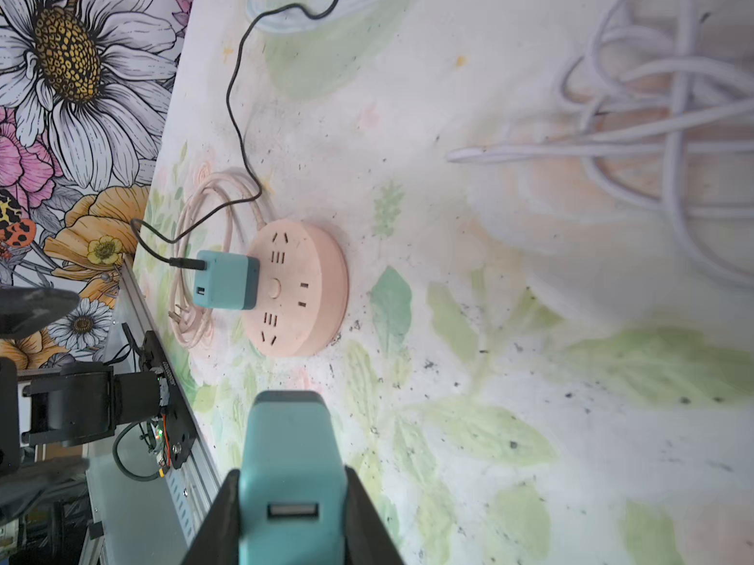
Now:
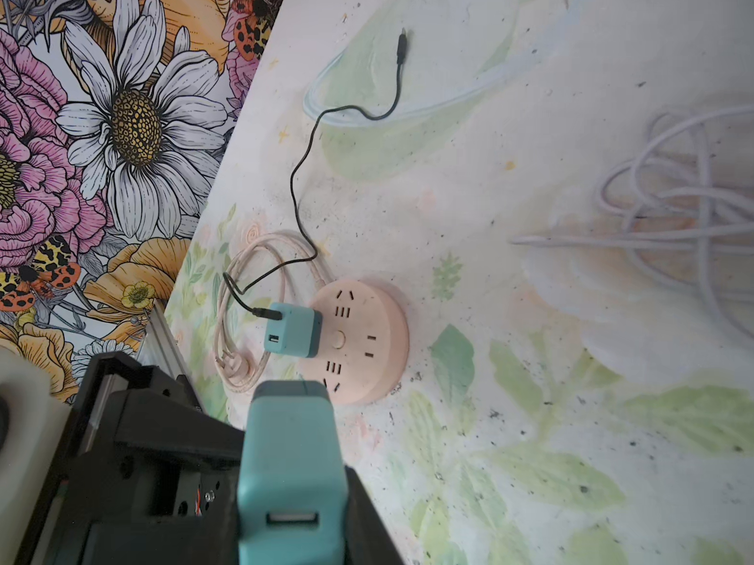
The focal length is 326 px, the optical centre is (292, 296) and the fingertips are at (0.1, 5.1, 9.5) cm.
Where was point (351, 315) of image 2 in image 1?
[285, 260]
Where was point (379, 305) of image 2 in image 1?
[311, 248]
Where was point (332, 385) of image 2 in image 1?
[269, 339]
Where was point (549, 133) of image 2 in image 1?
[505, 13]
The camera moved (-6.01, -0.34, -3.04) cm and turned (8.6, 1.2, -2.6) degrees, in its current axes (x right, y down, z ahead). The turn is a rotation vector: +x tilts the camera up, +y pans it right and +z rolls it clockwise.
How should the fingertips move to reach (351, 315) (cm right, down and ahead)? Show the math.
Same point in image 1: (285, 260)
Lens distortion: small
Without the rotation = (285, 260) rotated by (-8.6, -1.2, 2.6) degrees = (279, 309)
Disparity in x = 279 - 351 = -72 px
Pixels from centre = 279 - 292 = -13 px
Depth = (focal length × move right - pixels from centre × move ahead) / disparity = (326 × (-6.01) - (-13) × (-3.04)) / (-72) = (-1959.26 - 39.52) / (-72) = -1998.78 / (-72) = 27.8 cm
Right of the camera = (x - centre x) × depth / focal length = (351 - 292) × 27.8 / 326 = 5.0 cm
Down from the camera = (y - centre y) × depth / focal length = (315 - 296) × 27.8 / 326 = 1.6 cm
From the fingertips = (right, down, depth) - fingertips = (5.0, 1.6, 27.8) - (0.1, 5.1, 9.5) = (4.9, -3.5, 18.3) cm
Would the fingertips close on that exact spot? no
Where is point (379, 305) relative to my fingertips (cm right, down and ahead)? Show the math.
Same point in image 1: (311, 248)
Lens distortion: small
Without the rotation = (311, 248) rotated by (-8.6, -1.2, 2.6) degrees = (305, 298)
Disparity in x = 305 - 379 = -74 px
Pixels from centre = 305 - 292 = 13 px
Depth = (focal length × move right - pixels from centre × move ahead) / disparity = (326 × (-6.01) - 13 × (-3.04)) / (-74) = (-1959.26 - (-39.52)) / (-74) = -1919.74 / (-74) = 25.9 cm
Right of the camera = (x - centre x) × depth / focal length = (379 - 292) × 25.9 / 326 = 6.9 cm
Down from the camera = (y - centre y) × depth / focal length = (305 - 296) × 25.9 / 326 = 0.7 cm
From the fingertips = (right, down, depth) - fingertips = (6.9, 0.7, 25.9) - (0.1, 5.1, 9.5) = (6.8, -4.4, 16.4) cm
Would the fingertips close on that exact spot? no
